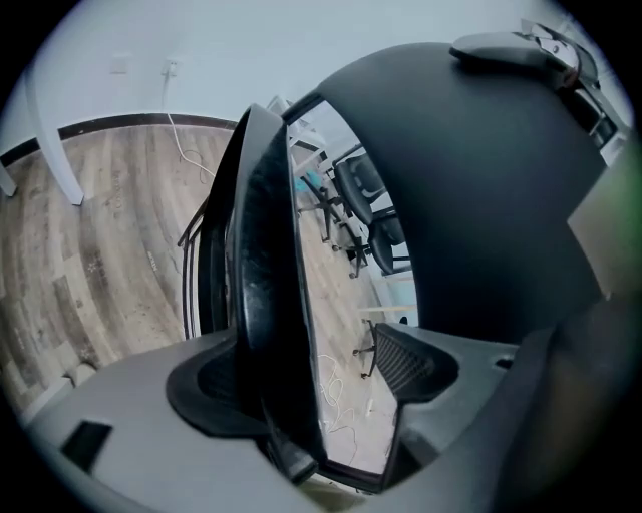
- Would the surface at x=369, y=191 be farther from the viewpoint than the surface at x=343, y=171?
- Yes.
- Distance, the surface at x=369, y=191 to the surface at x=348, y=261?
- 0.81 meters.
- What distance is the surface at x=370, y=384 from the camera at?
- 1.50 meters.
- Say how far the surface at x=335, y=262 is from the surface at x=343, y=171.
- 0.87 meters.
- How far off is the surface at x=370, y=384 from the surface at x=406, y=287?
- 1.54 meters.
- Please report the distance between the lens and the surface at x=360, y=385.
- 1.35 meters.
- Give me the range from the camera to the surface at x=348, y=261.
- 1.75 meters.
